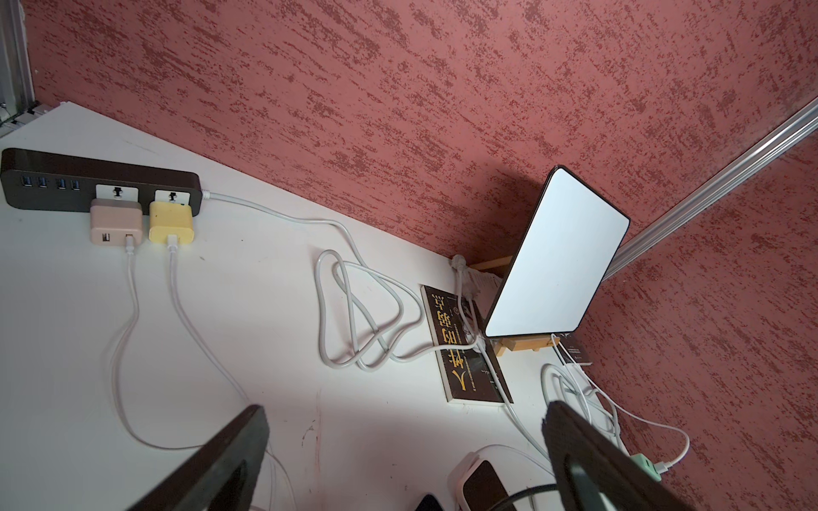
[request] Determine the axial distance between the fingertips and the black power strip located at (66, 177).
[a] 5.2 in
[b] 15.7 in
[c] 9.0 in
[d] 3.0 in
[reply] c
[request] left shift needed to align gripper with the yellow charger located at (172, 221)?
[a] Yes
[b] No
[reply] a
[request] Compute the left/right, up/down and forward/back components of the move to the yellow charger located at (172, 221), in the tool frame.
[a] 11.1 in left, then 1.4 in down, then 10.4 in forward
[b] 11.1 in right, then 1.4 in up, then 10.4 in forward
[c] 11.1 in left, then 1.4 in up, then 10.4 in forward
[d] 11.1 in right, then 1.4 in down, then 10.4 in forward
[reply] a
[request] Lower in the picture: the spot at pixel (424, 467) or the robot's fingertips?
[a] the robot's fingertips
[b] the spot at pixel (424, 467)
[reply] b
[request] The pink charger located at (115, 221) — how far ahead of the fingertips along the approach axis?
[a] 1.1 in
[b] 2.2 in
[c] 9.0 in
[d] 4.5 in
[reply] c
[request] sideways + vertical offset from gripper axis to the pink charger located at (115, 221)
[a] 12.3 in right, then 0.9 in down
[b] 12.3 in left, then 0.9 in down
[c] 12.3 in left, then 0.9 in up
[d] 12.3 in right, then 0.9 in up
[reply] b
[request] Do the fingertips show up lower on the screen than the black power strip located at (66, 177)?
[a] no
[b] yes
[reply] b
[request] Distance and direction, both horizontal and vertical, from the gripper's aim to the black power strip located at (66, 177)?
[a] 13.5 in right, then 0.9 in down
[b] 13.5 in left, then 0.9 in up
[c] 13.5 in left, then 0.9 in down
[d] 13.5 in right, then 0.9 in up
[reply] b
